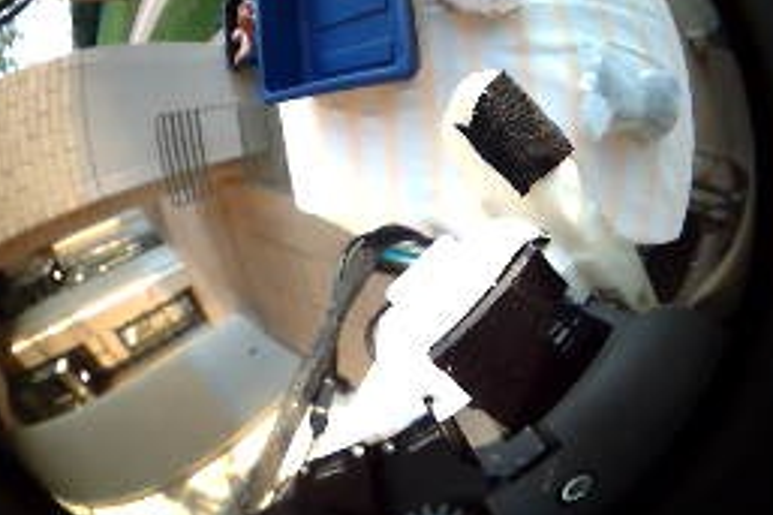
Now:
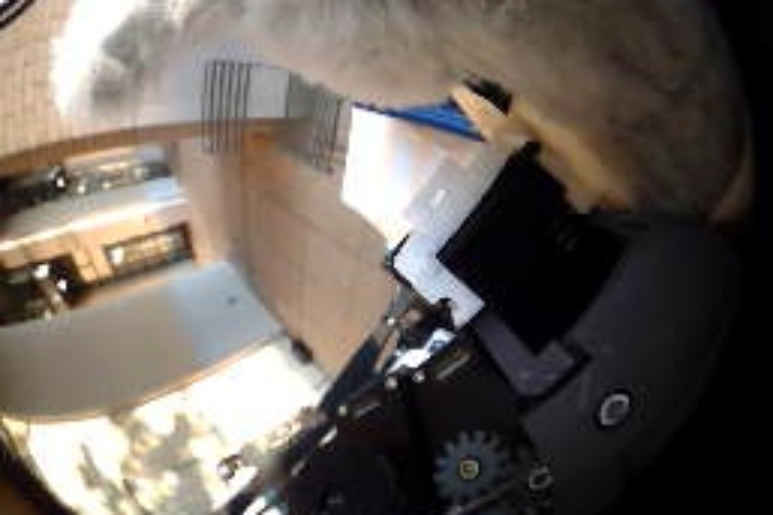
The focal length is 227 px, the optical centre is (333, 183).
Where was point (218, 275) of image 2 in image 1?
[233, 330]
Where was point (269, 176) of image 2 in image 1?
[251, 216]
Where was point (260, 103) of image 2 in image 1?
[217, 146]
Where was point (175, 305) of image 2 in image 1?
[199, 370]
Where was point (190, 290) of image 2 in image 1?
[211, 352]
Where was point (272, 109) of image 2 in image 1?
[230, 149]
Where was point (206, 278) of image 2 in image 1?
[222, 336]
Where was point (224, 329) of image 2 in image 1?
[253, 382]
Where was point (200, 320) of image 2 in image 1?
[227, 379]
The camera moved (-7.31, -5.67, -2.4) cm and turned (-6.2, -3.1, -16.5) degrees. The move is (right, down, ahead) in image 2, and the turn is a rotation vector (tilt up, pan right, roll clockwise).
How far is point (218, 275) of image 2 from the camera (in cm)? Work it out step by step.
Match in image 1: (233, 330)
Lens distortion: too large to triangulate
Depth by eye ≈ 361.4 cm
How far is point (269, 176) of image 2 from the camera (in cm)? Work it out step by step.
Match in image 1: (251, 216)
Lens distortion: small
Corrected for the turn = (251, 216) rotated by (6.2, 3.1, 16.5) degrees = (262, 169)
Parallax in x = 262 − 269 = -7 px, too small to triangulate
Depth by eye ≈ 231.0 cm
